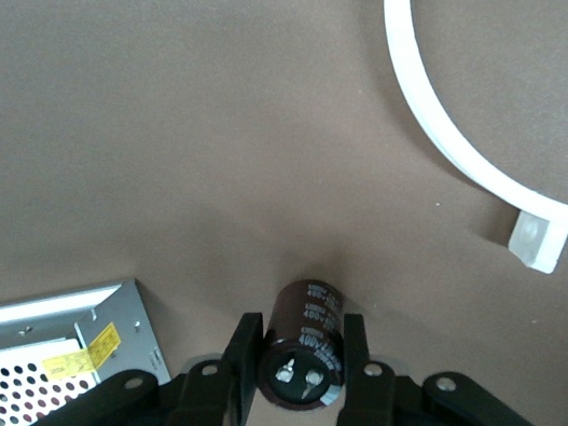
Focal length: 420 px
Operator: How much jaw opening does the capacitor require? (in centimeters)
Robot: 2.6
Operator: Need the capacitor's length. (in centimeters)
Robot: 5.1
